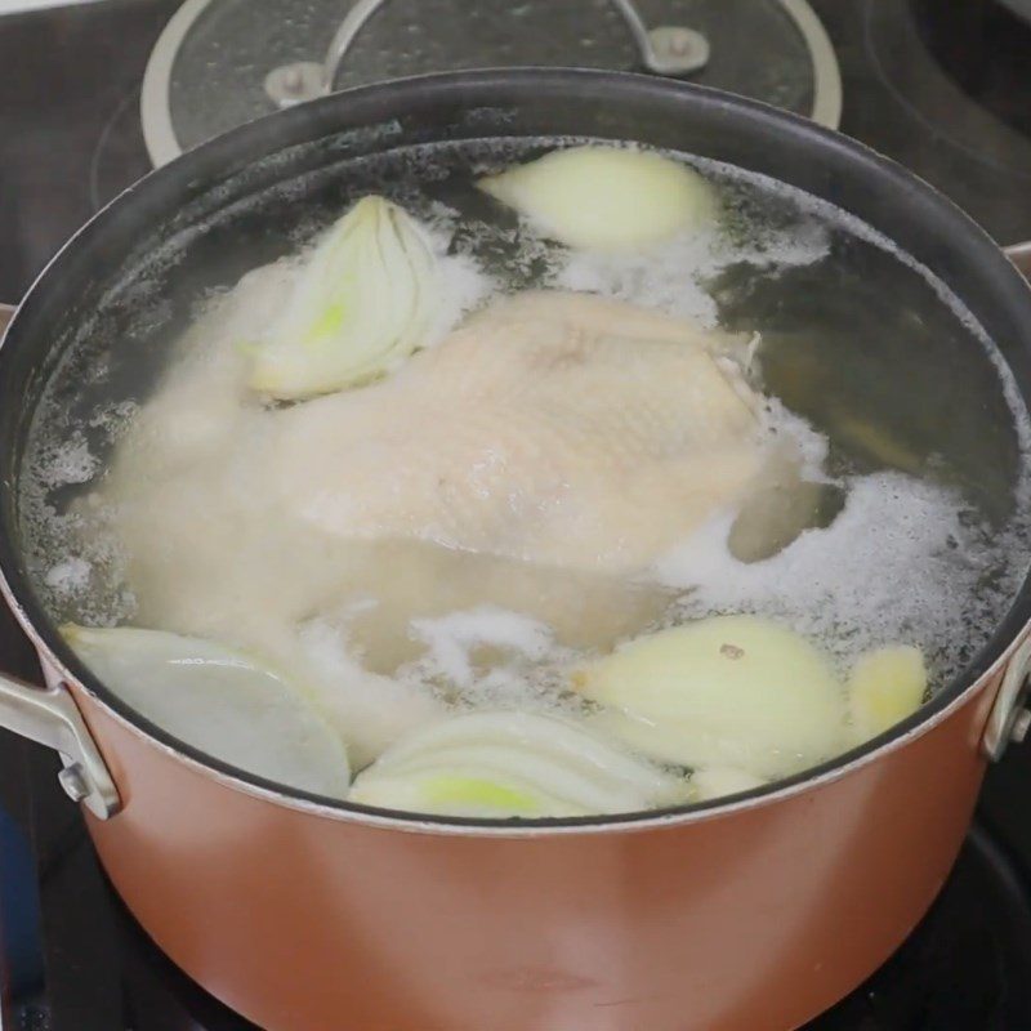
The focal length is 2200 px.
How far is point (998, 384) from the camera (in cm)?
61.1
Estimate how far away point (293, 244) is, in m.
0.67
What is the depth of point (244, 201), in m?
0.67
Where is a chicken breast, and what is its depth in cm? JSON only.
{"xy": [530, 441], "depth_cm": 60.5}
